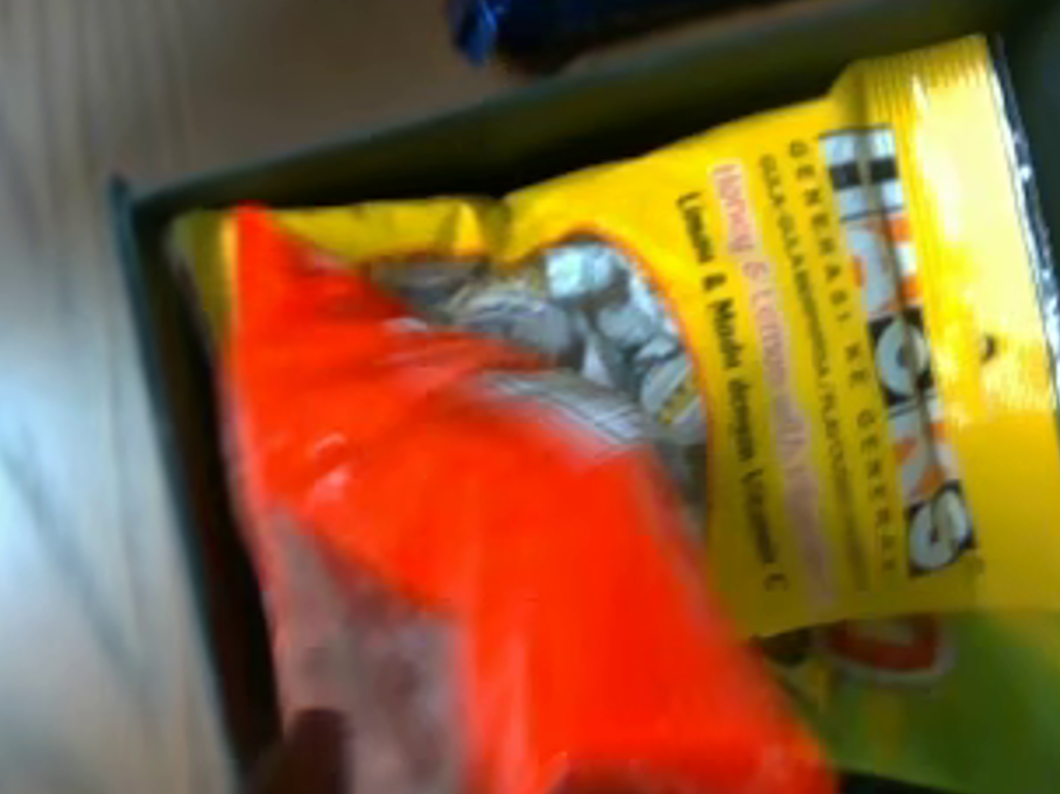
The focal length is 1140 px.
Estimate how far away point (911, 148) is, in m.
0.212
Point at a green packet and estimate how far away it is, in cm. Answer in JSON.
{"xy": [953, 701], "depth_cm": 21.6}
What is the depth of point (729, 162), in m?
0.216
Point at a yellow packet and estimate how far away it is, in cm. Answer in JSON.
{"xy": [771, 274], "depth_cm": 21.3}
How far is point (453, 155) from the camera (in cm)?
21.6
